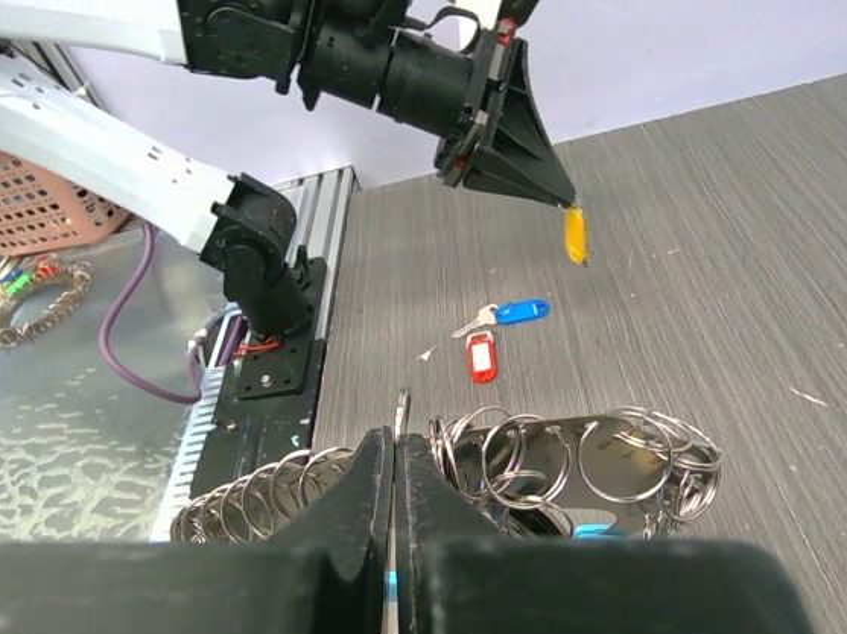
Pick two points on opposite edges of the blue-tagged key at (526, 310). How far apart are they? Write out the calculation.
Physical span ≈ 4.7 cm
Opposite edges: (496, 316), (549, 307)
Apparent span = √((549 − 496)² + (316 − 307)²) = 54 px
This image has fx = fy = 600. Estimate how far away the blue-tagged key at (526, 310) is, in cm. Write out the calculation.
Distance from the camera = focal length × physical span / apparent span = 600 × 4.7 / 54 = 52.2 cm
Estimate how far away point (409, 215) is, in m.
0.707
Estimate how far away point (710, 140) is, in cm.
64.4
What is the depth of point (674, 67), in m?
0.699
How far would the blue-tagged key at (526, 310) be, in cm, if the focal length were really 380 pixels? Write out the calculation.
Distance from the camera = focal length × physical span / apparent span = 380 × 4.7 / 54 = 33.1 cm
